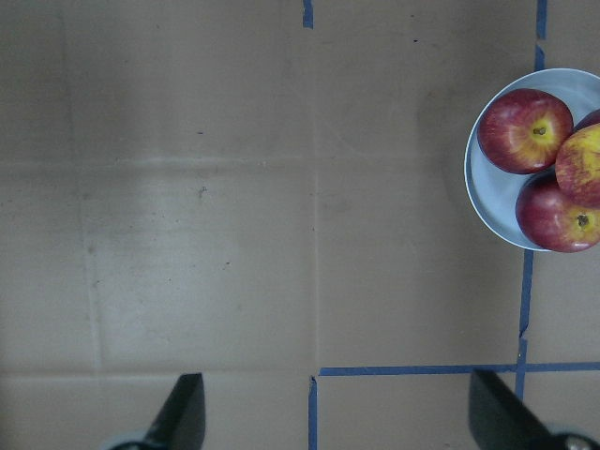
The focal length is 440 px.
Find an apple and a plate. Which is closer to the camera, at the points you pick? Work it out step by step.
Apple: at (526, 124), depth ~ 38.8 cm
Plate: at (492, 187), depth ~ 46.5 cm
Compare the depths: 38.8 < 46.5
Answer: apple
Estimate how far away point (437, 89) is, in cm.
45.3
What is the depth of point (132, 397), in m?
0.506
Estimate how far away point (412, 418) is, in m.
0.514
